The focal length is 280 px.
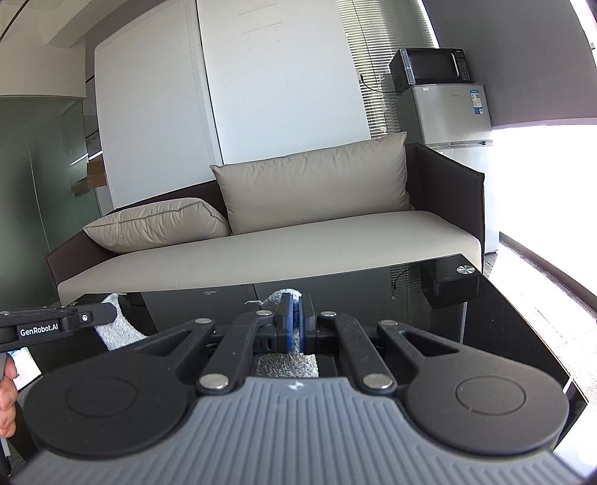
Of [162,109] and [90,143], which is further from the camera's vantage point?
[90,143]

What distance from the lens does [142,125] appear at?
1647 millimetres

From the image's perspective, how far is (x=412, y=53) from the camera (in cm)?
125.0

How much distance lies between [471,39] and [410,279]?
5.033 feet

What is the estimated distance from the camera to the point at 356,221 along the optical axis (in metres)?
1.128

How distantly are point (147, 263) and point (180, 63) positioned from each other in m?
1.346

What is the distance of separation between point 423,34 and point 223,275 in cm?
220.1

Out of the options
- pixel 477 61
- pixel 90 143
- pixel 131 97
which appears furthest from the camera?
pixel 90 143

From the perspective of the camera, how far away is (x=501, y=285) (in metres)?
1.049

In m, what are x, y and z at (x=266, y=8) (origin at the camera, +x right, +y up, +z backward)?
(-0.192, 1.456, -1.306)

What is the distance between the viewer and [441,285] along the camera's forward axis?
44.5 centimetres

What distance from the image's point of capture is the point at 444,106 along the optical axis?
120.4 cm

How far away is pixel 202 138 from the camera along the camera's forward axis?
63.39 inches

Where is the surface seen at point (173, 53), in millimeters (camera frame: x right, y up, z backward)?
(-851, 1271, -1469)

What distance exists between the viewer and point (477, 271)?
448 mm

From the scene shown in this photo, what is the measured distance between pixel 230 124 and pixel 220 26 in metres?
0.729

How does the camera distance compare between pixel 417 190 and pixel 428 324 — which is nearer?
pixel 428 324

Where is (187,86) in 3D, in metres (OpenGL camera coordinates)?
(-0.715, 0.989, -1.530)

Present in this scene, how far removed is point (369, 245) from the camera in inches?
33.14

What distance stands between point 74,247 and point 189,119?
43.90 inches

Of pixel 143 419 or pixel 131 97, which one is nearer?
pixel 143 419

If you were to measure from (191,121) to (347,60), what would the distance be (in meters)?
1.037

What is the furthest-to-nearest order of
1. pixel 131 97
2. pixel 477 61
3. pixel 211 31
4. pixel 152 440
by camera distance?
1. pixel 131 97
2. pixel 211 31
3. pixel 477 61
4. pixel 152 440
